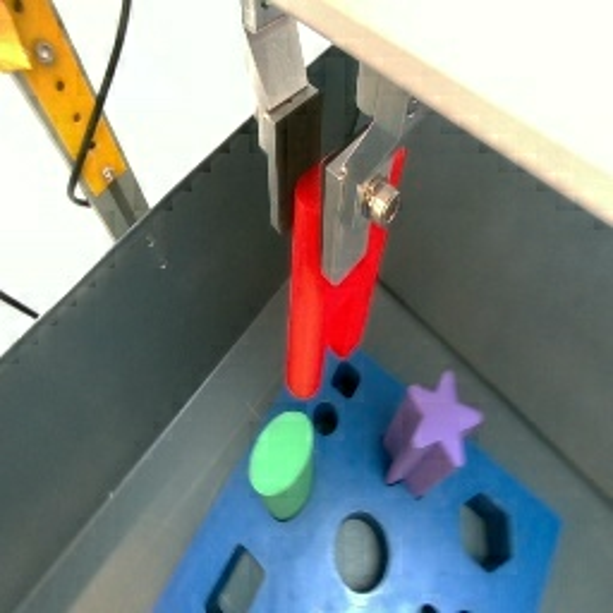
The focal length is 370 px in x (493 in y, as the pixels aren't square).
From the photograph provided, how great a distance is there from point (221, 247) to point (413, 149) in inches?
8.17

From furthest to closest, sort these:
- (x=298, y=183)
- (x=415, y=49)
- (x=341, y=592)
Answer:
(x=341, y=592)
(x=298, y=183)
(x=415, y=49)

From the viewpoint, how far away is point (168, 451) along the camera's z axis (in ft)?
1.200

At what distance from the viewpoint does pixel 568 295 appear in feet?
1.072

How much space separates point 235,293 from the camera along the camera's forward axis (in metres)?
0.383

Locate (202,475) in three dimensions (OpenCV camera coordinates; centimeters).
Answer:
(-9.3, 12.2, 35.7)

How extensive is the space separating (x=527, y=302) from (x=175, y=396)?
0.344 meters

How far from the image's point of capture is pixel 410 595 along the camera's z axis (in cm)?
27.4

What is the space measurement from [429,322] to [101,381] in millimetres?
318

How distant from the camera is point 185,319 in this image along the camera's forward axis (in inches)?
13.70

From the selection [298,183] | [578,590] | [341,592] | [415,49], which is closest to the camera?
[415,49]

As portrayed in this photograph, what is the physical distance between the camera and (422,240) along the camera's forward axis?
15.38 inches

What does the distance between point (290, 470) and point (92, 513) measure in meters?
0.241

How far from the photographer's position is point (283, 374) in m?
0.392

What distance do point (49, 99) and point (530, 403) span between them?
1.441 ft

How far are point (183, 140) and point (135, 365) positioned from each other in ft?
0.934

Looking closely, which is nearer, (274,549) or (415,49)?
(415,49)

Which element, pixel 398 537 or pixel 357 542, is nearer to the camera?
pixel 398 537

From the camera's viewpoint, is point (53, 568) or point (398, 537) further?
point (53, 568)

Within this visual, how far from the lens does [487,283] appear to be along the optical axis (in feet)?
1.188

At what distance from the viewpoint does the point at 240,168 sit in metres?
0.333

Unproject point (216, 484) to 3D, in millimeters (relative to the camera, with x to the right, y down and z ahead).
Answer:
(-79, 127, 353)

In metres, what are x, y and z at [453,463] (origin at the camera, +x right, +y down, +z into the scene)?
(0.088, 0.068, 0.213)
